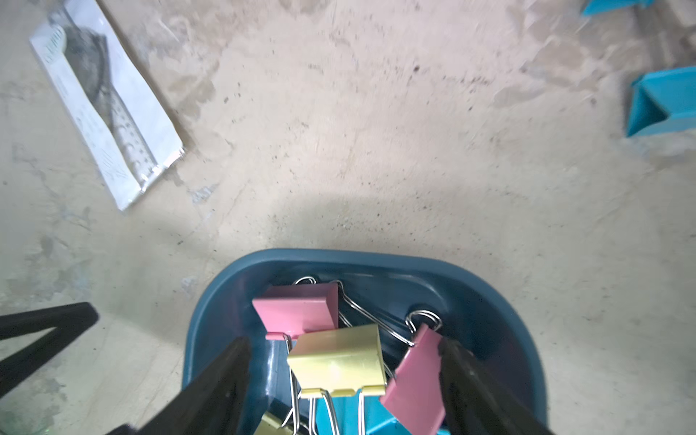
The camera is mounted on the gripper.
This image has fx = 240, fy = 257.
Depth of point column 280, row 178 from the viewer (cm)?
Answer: 19.7 centimeters.
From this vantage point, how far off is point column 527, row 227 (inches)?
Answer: 6.5 inches.
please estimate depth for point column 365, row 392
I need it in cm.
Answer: 14.1 centimeters.
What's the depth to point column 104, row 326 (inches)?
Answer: 8.3 inches.
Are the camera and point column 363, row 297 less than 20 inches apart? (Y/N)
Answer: Y.
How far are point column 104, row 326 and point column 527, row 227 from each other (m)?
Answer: 0.344 meters.
